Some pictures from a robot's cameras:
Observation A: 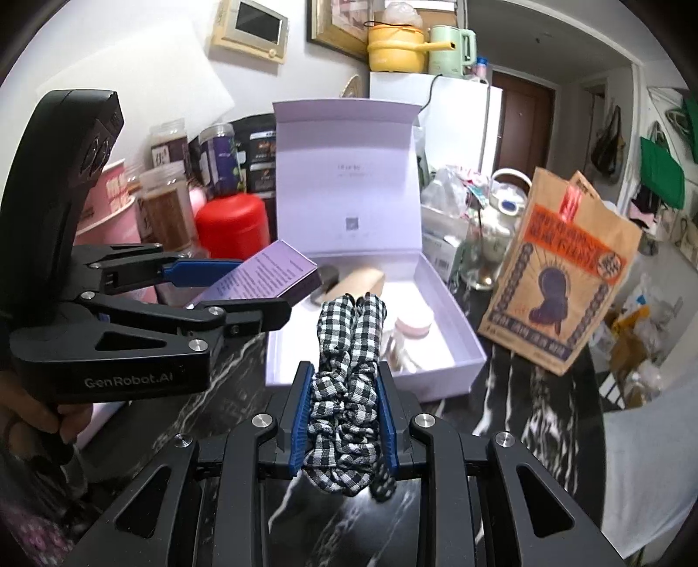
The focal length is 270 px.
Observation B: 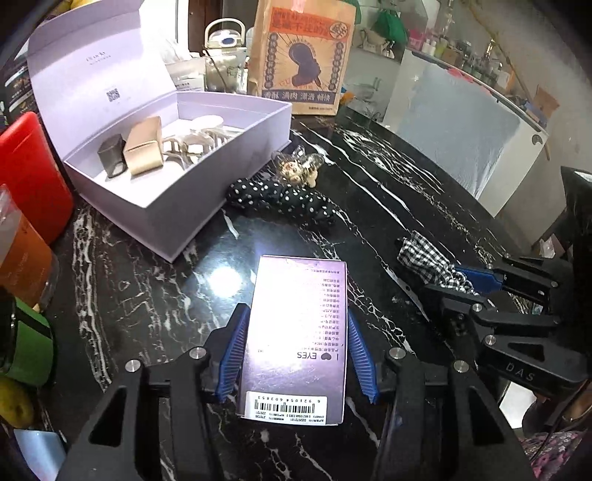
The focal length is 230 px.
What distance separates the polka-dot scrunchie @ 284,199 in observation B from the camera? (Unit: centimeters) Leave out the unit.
18.7

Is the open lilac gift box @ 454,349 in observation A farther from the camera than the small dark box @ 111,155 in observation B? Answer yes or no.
Yes.

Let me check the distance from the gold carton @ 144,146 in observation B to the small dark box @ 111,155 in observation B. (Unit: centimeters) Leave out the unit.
5.6

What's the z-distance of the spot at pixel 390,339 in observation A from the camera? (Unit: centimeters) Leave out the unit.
29.9

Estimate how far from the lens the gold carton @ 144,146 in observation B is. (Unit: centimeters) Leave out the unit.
19.5

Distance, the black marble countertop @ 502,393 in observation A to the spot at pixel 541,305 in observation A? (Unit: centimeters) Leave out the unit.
11.9

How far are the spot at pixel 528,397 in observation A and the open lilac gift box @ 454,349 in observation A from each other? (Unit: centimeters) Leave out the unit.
12.3

